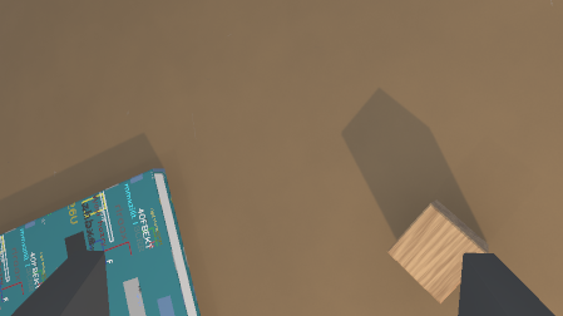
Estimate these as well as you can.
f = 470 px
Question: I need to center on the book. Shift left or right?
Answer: Left.

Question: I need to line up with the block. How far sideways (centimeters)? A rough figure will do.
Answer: 7 cm to the right.

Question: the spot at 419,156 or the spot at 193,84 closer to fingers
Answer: The spot at 419,156.

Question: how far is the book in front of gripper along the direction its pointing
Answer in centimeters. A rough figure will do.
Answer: 18 cm.

